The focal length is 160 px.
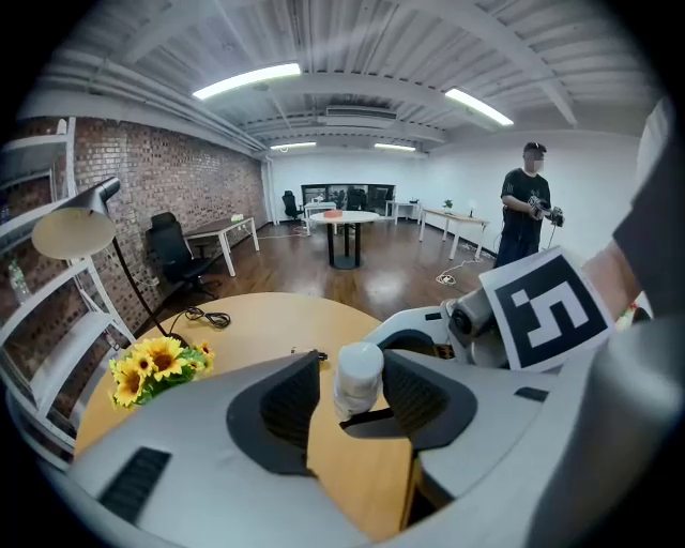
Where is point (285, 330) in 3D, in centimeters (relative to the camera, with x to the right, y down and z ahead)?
(-17.2, 17.3, 42.1)

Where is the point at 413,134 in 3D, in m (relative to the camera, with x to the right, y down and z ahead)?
(1.763, -3.544, 3.349)

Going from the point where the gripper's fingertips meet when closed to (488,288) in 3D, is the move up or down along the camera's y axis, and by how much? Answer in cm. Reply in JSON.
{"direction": "up", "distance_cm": 4.0}

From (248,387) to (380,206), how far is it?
6.46 meters

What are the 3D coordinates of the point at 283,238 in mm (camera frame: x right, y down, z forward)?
(-1633, -787, 3966)

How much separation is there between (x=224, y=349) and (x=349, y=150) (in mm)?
5973

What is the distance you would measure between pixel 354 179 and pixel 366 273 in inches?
172.57

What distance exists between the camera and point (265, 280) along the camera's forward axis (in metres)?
2.12

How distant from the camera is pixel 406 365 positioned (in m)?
0.09

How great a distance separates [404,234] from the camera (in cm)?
415.6

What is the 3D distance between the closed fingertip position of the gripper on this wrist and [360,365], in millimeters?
24

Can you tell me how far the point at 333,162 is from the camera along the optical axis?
4.94 meters

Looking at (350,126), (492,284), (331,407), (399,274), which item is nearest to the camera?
(492,284)

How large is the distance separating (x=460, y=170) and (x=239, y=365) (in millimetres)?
5230

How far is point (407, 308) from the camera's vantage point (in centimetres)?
163.0

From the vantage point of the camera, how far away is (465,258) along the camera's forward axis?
2.76 m

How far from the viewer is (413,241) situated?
3.65 m

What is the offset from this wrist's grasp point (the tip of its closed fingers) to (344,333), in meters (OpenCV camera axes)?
(-0.015, 0.120, 0.305)

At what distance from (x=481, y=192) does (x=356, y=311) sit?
4.33m

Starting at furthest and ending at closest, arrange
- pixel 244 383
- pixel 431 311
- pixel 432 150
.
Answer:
pixel 432 150
pixel 431 311
pixel 244 383

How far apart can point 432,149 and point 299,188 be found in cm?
467.9

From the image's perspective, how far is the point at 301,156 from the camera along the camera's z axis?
15.520 ft

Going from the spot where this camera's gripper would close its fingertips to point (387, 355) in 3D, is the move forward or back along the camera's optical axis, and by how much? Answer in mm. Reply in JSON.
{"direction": "back", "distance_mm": 19}

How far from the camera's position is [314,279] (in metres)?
2.17

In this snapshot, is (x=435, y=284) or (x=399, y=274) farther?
(x=399, y=274)

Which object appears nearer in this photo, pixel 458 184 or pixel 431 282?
pixel 431 282

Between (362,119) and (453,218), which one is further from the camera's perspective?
(362,119)
